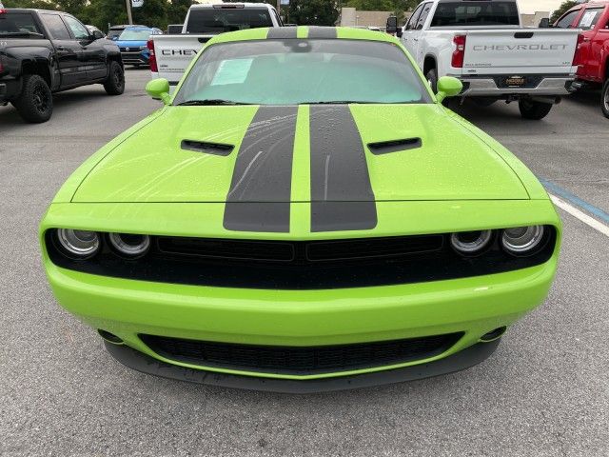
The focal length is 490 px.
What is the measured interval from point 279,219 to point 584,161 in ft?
17.5

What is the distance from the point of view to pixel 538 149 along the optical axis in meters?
6.18

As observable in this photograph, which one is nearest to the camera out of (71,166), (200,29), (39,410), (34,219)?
(39,410)

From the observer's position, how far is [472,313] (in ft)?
5.48

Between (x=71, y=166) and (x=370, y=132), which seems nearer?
(x=370, y=132)

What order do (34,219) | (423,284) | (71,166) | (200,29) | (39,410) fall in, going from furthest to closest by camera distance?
(200,29), (71,166), (34,219), (39,410), (423,284)

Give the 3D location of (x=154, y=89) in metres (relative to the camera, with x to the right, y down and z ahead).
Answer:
(-0.97, -0.91, 3.16)

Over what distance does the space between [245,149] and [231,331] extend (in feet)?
2.64

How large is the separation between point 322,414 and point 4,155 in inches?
234

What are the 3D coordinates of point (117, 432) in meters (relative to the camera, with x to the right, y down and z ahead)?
(-0.72, 0.79, 1.88)

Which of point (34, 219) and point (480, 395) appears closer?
point (480, 395)

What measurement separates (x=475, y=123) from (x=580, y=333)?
5.93 meters

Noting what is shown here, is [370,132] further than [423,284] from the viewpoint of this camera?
Yes

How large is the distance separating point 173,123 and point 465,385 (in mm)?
1894

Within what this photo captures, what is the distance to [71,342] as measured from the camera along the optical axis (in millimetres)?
2418

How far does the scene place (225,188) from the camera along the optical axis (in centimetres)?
176

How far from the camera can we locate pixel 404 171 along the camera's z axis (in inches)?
73.7

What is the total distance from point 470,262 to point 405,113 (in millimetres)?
1059

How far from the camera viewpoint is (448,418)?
193 centimetres

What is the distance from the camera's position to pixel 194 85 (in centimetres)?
306

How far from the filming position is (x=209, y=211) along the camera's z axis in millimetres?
1646

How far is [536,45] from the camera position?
21.3 feet

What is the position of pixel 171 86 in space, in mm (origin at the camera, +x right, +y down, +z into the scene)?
(-1930, -2069, 7078)
